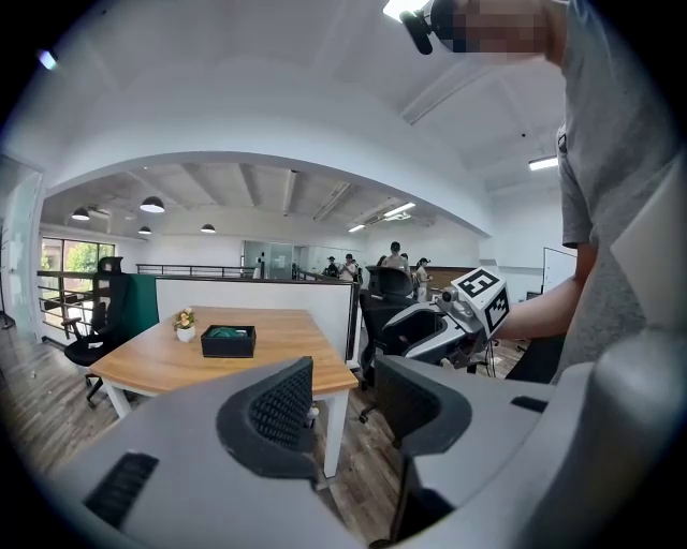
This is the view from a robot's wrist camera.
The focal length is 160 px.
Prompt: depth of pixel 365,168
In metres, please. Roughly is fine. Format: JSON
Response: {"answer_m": 1.6}

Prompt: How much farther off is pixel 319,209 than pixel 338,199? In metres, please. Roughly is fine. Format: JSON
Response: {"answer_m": 1.2}

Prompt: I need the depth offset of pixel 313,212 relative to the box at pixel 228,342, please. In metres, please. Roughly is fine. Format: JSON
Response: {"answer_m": 5.6}

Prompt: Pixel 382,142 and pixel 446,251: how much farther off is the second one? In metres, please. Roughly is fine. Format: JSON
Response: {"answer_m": 2.4}

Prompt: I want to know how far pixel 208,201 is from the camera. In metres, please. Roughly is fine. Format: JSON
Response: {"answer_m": 4.7}

